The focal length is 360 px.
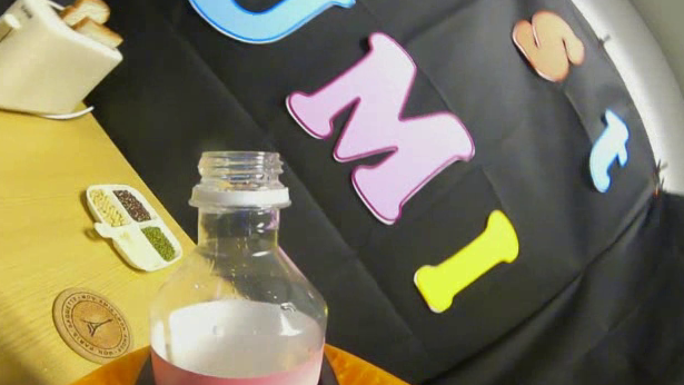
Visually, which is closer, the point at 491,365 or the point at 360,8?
the point at 360,8

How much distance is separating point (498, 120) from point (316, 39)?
1.466 feet

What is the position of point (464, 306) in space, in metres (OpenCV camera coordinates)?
(0.310, 0.304, 0.810)

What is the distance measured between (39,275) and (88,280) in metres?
0.06

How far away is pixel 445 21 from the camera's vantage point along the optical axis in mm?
716

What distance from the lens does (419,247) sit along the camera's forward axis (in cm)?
76.0

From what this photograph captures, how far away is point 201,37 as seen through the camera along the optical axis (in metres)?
0.62

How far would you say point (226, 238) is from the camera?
0.10m

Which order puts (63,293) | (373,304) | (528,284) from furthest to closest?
(528,284)
(373,304)
(63,293)

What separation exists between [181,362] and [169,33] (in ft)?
2.38

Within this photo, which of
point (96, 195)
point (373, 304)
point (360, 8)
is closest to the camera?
point (96, 195)

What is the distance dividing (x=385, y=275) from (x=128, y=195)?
53.2 centimetres

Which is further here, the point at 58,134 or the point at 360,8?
the point at 360,8

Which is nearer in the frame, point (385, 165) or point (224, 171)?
point (224, 171)

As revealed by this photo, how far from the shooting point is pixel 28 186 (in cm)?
30.1

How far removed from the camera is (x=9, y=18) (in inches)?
9.98

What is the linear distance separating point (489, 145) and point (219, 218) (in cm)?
77.7

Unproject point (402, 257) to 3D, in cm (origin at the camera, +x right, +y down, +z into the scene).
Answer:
(13.1, 15.4, 75.4)

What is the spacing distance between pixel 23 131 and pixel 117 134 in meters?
0.25

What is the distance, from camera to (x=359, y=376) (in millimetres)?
113

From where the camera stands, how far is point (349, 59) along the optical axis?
0.68 m

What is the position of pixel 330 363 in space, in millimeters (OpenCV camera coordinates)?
(0, 72, 123)

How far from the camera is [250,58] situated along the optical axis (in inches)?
25.21
